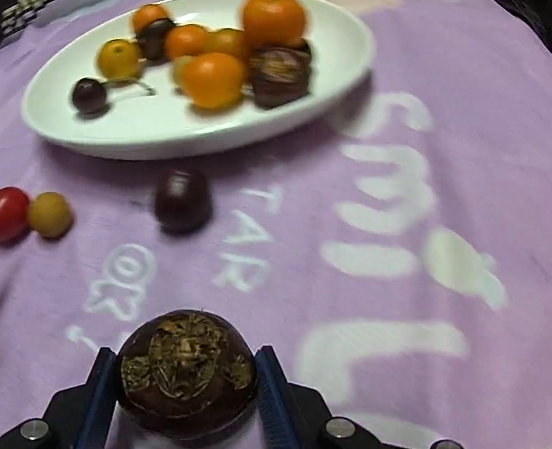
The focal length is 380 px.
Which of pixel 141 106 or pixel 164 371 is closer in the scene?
pixel 164 371

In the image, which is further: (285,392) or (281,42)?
(281,42)

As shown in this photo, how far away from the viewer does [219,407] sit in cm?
9.7

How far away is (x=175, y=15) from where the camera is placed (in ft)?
1.07

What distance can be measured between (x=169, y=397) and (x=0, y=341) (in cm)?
10.8

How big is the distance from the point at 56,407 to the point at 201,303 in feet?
0.26

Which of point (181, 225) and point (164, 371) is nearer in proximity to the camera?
point (164, 371)

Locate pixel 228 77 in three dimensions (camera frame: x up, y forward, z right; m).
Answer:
(0.086, 0.210, -0.025)

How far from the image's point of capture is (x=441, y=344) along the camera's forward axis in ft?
0.42

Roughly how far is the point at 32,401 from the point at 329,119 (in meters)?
0.22

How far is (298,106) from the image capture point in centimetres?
17.5

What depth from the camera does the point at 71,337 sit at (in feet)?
0.46

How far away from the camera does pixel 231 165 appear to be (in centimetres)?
20.1

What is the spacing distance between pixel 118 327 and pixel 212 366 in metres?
0.06

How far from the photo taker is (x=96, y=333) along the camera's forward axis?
0.461 feet

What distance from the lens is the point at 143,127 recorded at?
0.22m

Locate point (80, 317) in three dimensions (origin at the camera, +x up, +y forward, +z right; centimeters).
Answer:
(-4.0, 14.6, -8.5)

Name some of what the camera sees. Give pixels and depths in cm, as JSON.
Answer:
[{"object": "dark brown mangosteen", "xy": [185, 374], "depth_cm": 9.5}]
